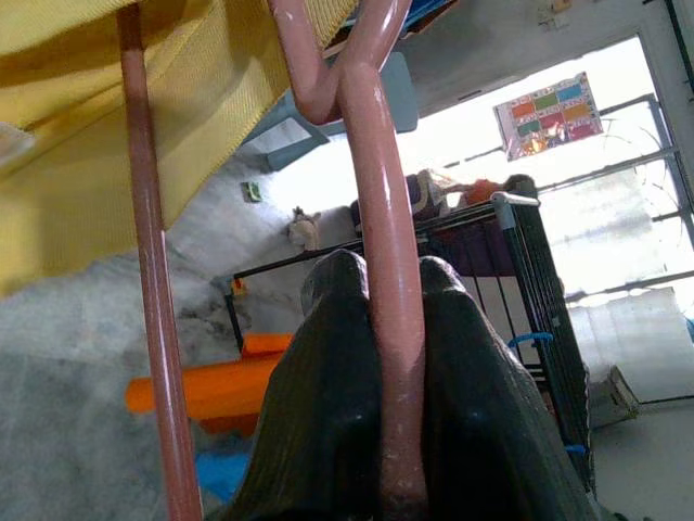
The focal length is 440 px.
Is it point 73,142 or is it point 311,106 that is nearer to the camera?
point 311,106

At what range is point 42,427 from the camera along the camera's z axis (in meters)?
0.791

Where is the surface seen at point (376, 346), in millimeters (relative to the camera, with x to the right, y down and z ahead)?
(4, 13, 65)

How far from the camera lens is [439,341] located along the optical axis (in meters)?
0.065

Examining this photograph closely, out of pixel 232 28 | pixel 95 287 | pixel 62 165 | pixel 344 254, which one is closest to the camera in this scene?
pixel 344 254

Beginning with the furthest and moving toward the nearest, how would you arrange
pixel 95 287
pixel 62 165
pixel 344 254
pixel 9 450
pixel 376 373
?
1. pixel 95 287
2. pixel 9 450
3. pixel 62 165
4. pixel 344 254
5. pixel 376 373

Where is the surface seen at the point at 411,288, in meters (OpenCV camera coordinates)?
(0.009, 0.005, 0.066)

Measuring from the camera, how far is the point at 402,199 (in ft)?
0.227

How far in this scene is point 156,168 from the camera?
0.132 m

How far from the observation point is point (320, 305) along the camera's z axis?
7.0cm

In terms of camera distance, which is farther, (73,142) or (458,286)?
(73,142)

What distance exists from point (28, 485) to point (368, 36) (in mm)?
991

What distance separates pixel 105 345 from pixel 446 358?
3.295ft

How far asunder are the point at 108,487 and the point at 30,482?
0.455 ft

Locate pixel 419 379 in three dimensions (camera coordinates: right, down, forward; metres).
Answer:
(0.010, 0.018, 0.064)

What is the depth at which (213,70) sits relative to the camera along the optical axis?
0.413 ft

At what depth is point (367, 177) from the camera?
6.8cm

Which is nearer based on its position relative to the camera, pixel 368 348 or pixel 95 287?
pixel 368 348

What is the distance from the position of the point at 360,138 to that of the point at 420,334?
3.2 cm

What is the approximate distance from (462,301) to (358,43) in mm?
46

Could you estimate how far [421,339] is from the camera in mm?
66

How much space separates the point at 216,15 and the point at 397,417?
0.385 ft

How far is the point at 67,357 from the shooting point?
840 mm
